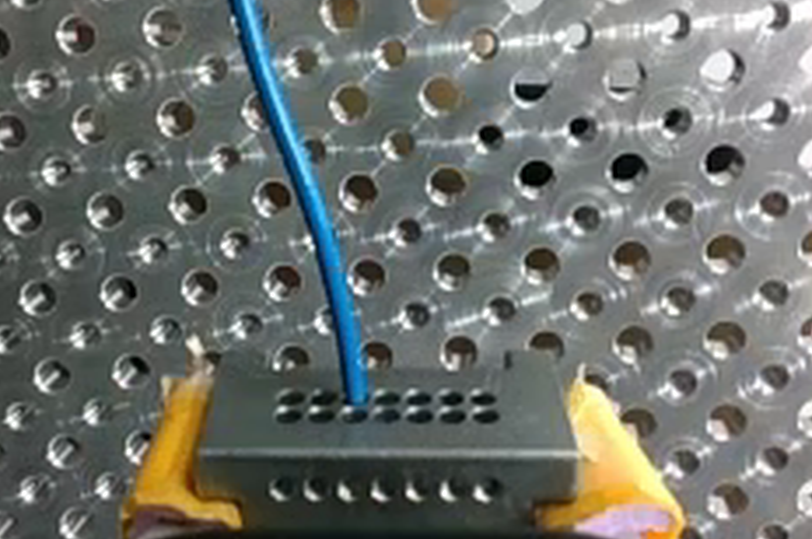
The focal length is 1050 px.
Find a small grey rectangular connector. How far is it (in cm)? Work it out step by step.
Location: (453, 456)
Edge pixels: (200, 445), (575, 441)
Apparent size = sqrt((575 - 200)^2 + (445 - 441)^2) = 375 px
True size: about 3.9 cm
Depth = focal length * true size / apparent size = 1050 * 3.9 / 375 = 10.9 cm
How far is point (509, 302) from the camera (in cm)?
24.6
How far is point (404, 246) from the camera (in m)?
0.242
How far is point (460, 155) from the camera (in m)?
0.235
